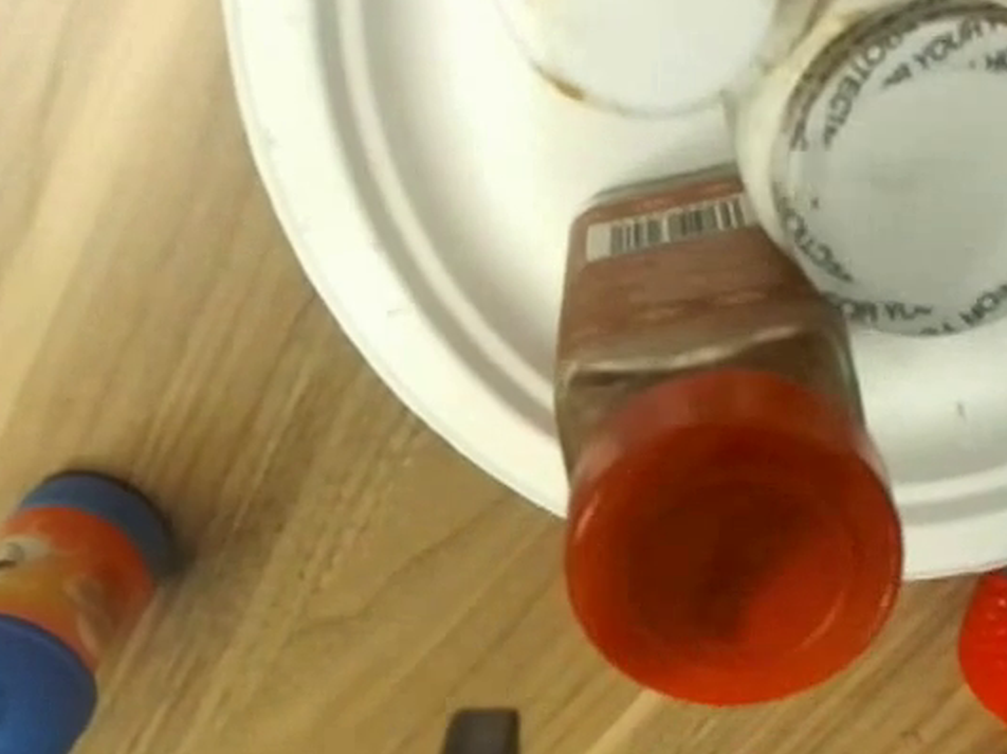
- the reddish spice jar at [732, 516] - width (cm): 3.8
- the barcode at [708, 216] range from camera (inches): 8.9
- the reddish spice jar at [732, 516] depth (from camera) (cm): 17.2
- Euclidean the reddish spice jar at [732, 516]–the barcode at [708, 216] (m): 0.076
